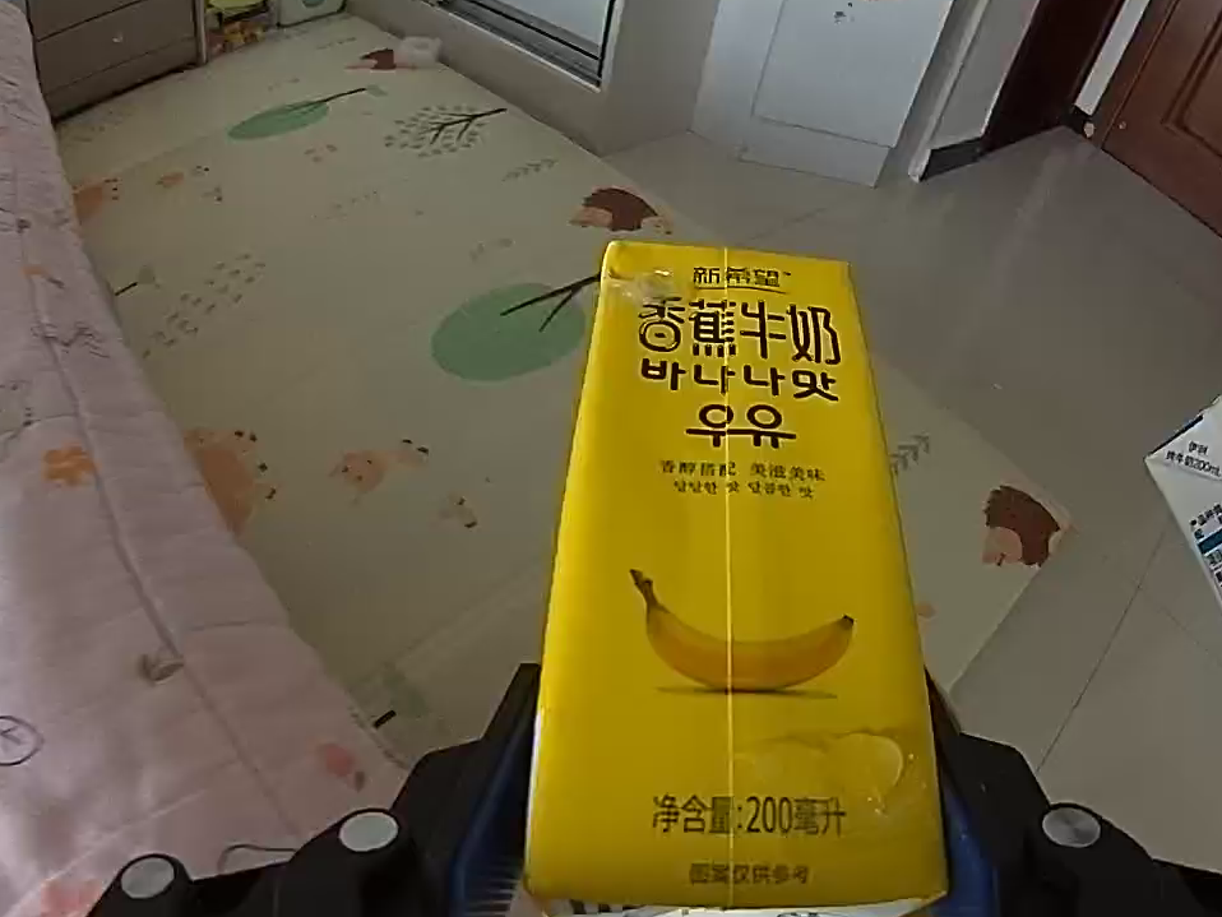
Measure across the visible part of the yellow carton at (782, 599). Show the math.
True size ≈ 4.6 cm
Opposite edges: (553, 584), (913, 608)
Size in pixels = √((913 − 553)² + (608 − 584)²) = 361 px
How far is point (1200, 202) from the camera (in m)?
1.901
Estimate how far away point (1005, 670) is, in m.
0.834
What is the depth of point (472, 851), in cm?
7.3
